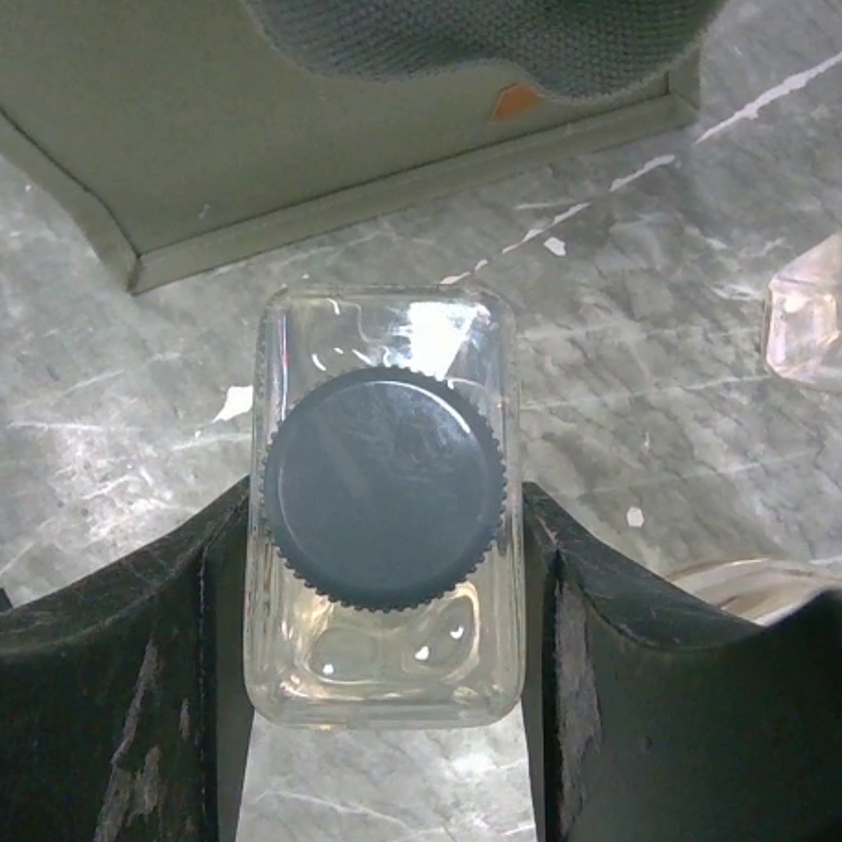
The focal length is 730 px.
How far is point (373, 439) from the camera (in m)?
0.11
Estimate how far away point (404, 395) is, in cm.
10.8
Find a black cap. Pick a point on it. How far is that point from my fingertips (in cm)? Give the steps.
Where the fingertips would meet: at (409, 487), depth ≈ 14.9 cm
Black cap: at (384, 470), depth ≈ 10.6 cm
Ahead = object depth - fingertip depth = 10.6 - 14.9 = -4.3 cm
Right of the fingertips ≈ -0.3 cm
Down from the fingertips ≈ -0.7 cm
Distance = √(ahead² + right² + down²) = √((-4.3)² + (-0.3)² + (-0.7)²) = 4.4 cm
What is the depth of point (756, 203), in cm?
29.7
